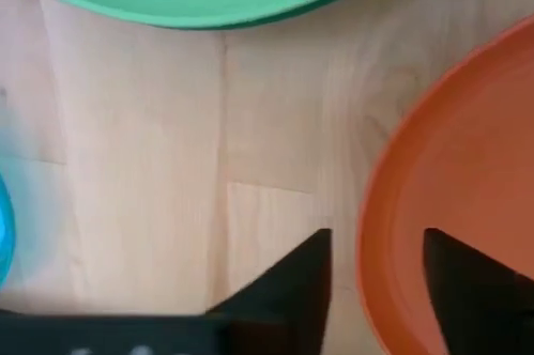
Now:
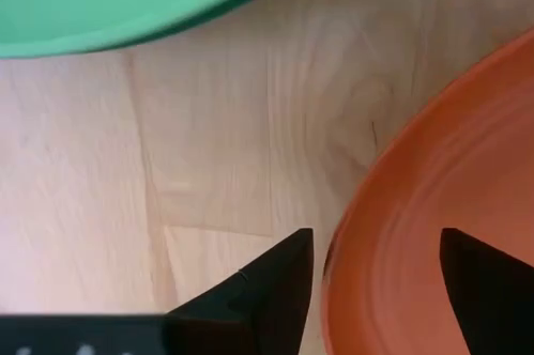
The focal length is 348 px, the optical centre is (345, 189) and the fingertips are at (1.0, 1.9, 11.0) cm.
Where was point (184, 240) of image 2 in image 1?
[242, 193]
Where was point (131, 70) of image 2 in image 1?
[224, 56]
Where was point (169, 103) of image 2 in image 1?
[249, 82]
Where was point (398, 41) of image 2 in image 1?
[422, 42]
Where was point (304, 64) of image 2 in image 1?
[353, 59]
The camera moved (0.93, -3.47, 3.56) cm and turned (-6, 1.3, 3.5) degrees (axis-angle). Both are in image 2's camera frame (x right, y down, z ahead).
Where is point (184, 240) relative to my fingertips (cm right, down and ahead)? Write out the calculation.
Match in image 1: (242, 193)
Lens distortion: small
Corrected for the turn = (242, 193) rotated by (6, -1.3, -3.5) degrees = (232, 163)
Shift in y = 163 - 240 = -77 px
Pixels from centre = 163 - 189 = -26 px
Depth = (focal length × move down - pixels from centre × move ahead) / shift = (348 × (-3.47) - (-26) × 3.56) / (-77) = (-1207.56 - (-92.56)) / (-77) = -1115 / (-77) = 14.5 cm
Right of the camera = (x - centre x) × depth / focal length = (184 - 345) × 14.5 / 348 = -6.7 cm
Down from the camera = (y - centre y) × depth / focal length = (240 - 189) × 14.5 / 348 = 2.1 cm
From the fingertips = (right, down, depth) - fingertips = (-6.7, 2.1, 14.5) - (1.0, 1.9, 11.0) = (-7.7, 0.2, 3.5) cm
Between the fingers? no
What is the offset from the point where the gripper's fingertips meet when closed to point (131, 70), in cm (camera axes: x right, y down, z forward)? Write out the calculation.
Match in image 1: (224, 56)
Lens distortion: small
Corrected for the turn = (224, 56) rotated by (6, -1.3, -3.5) degrees = (200, 19)
Shift in x = 200 - 131 = 69 px
Pixels from centre = 200 - 345 = -145 px
Depth = (focal length × move right - pixels from centre × move ahead) / shift = (348 × 0.93 - (-145) × 3.56) / 69 = (323.64 - (-516.2)) / 69 = 839.84 / 69 = 12.2 cm
Right of the camera ≈ -7.6 cm
Down from the camera ≈ -4.3 cm
From the fingertips = (right, down, depth) - fingertips = (-7.6, -4.3, 12.2) - (1.0, 1.9, 11.0) = (-8.6, -6.2, 1.2) cm
Between the fingers? no
